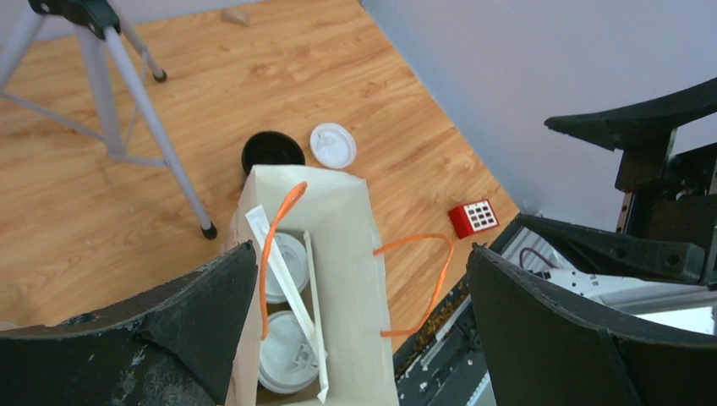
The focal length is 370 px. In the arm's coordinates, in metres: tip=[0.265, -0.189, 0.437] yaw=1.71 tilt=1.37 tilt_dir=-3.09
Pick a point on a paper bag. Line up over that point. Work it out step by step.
Paper bag: pixel (332, 213)
Spot straight below the gripper: (232, 345)
Offset right in the image ~ 0.068 m
Offset up in the image ~ 0.129 m
Image right, in the arm's axes = (cos(yaw), sin(yaw)) = (cos(1.71), sin(1.71)) = (-0.139, 0.990)
Image up, in the arm's axes = (-sin(yaw), cos(yaw)) = (-0.990, -0.139)
Move = offset right * image right + offset up * image up = 0.068 * (-0.139, 0.990) + 0.129 * (-0.990, -0.139) = (-0.137, 0.049) m
New position = tip + move = (0.265, -0.189) + (-0.137, 0.049) = (0.128, -0.140) m
Distance to move = sqrt((-0.137)**2 + 0.049**2) = 0.145 m
Lined up to begin with (within 0.02 m)? 0.145 >= 0.02, so no
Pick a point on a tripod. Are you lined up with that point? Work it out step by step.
Tripod: pixel (98, 19)
Spot straight below the gripper: (232, 345)
Offset right in the image ~ -0.171 m
Offset up in the image ~ 0.208 m
Image right, in the arm's axes = (cos(yaw), sin(yaw)) = (cos(1.71), sin(1.71)) = (-0.139, 0.990)
Image up, in the arm's axes = (-sin(yaw), cos(yaw)) = (-0.990, -0.139)
Move = offset right * image right + offset up * image up = -0.171 * (-0.139, 0.990) + 0.208 * (-0.990, -0.139) = (-0.182, -0.198) m
New position = tip + move = (0.265, -0.189) + (-0.182, -0.198) = (0.083, -0.387) m
Distance to move = sqrt((-0.182)**2 + (-0.198)**2) = 0.269 m
Lined up (within 0.02 m)? 0.269 >= 0.02, so no
